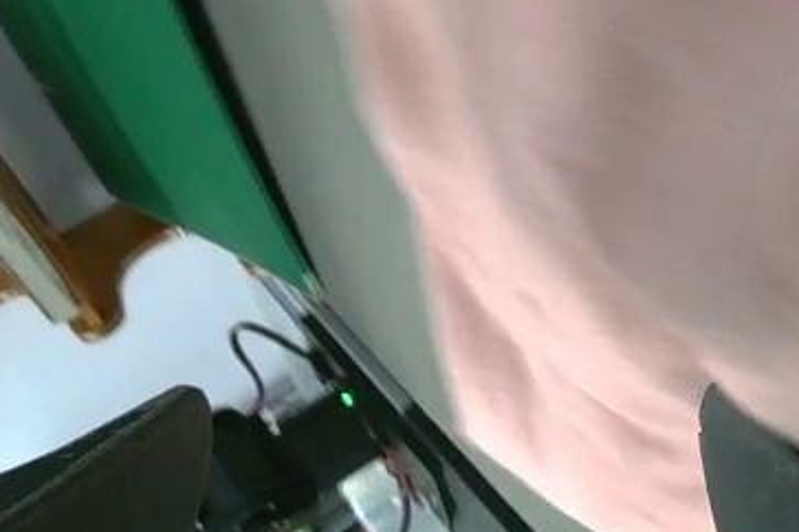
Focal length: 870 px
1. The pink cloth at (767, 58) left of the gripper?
no
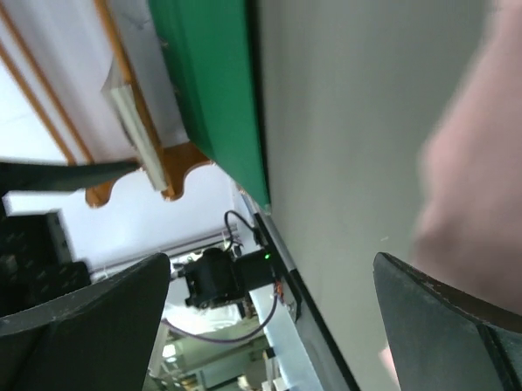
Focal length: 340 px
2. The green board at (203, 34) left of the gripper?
yes
